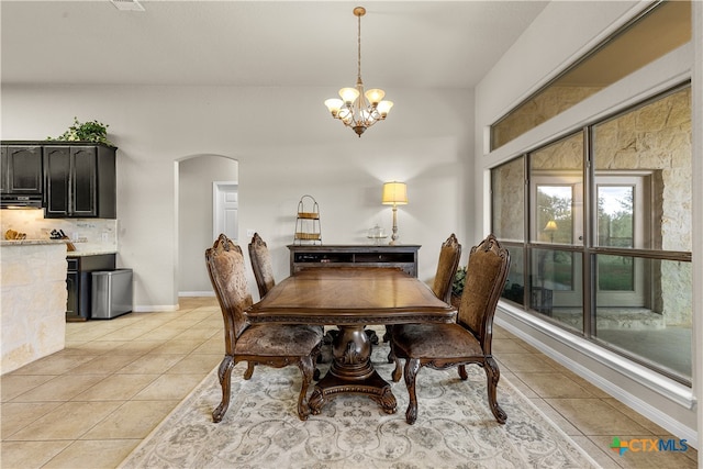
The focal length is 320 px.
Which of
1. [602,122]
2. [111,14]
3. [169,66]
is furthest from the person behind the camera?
[169,66]

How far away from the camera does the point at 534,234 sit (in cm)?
339

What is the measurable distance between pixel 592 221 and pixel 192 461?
3.03 m

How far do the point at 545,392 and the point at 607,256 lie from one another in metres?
1.09

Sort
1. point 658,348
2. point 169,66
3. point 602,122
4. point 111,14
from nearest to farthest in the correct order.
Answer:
point 658,348
point 602,122
point 111,14
point 169,66

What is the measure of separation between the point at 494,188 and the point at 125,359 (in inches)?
179

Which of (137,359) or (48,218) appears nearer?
(137,359)

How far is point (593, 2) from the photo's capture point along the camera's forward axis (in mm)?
2414

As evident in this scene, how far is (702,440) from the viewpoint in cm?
139

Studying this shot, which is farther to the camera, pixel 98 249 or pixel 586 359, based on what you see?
pixel 98 249

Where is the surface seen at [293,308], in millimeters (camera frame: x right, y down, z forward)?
(-296, 378, 1651)

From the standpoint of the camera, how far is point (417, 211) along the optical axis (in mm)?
4660

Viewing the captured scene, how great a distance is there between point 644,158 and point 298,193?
3.68m

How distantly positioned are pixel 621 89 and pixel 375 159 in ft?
9.45

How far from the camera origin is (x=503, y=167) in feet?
13.4

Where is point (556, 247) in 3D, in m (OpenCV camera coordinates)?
(1.90, 0.12, 2.98)

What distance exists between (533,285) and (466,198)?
1669mm

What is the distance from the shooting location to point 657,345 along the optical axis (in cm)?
200

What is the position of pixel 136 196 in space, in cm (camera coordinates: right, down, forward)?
(-308, -55, 461)

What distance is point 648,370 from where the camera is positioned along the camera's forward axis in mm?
1988

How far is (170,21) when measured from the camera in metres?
3.20

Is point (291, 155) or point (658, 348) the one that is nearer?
point (658, 348)

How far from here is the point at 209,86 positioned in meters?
4.59
